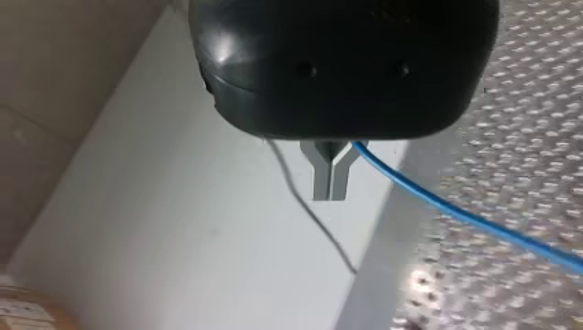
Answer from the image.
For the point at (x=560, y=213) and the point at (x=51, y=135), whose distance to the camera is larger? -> The point at (x=51, y=135)
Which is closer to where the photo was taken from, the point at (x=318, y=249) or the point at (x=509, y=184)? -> The point at (x=509, y=184)
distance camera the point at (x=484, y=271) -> 0.34 m
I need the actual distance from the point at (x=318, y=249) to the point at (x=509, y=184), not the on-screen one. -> 0.88 m
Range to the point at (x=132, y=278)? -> 1.56 m
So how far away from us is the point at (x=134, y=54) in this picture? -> 2.41 m
